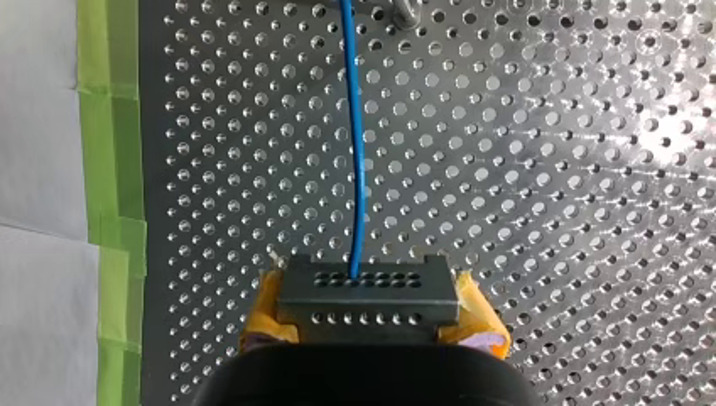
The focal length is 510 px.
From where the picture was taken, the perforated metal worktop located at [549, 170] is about 34.1 centimeters away.
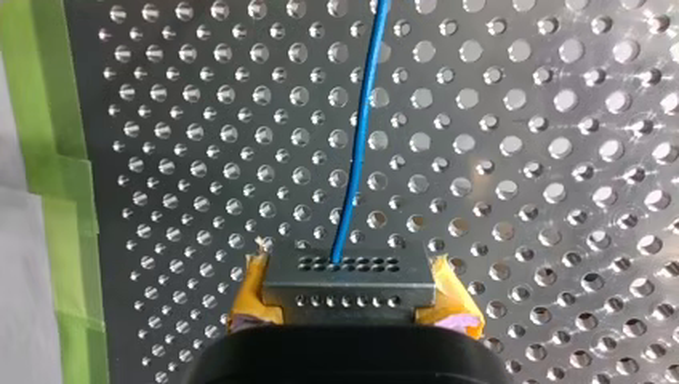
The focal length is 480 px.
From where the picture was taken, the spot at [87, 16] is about 25.8 centimeters away.
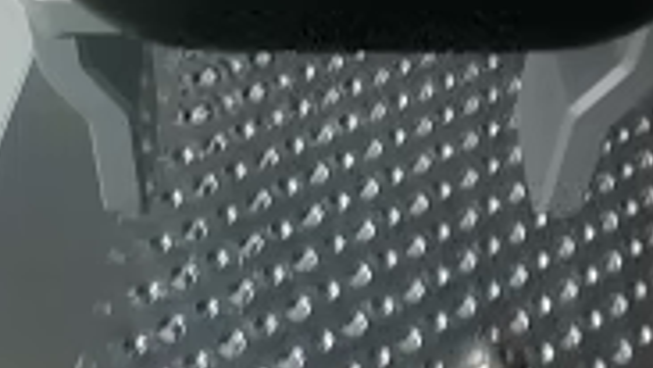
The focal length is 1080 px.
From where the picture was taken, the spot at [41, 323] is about 33.4 centimeters away.
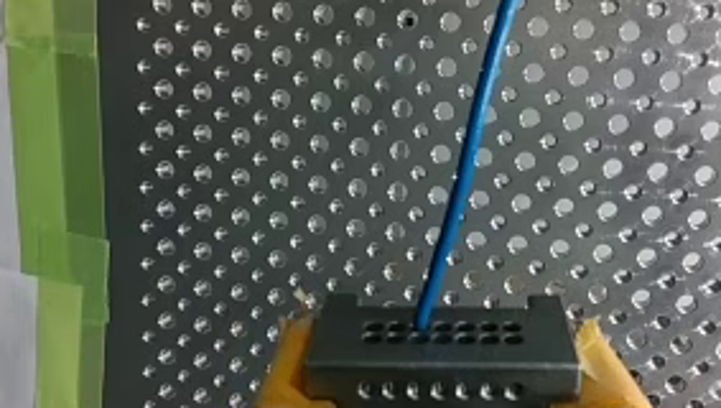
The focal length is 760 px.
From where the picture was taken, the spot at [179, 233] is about 40.4 centimeters away.
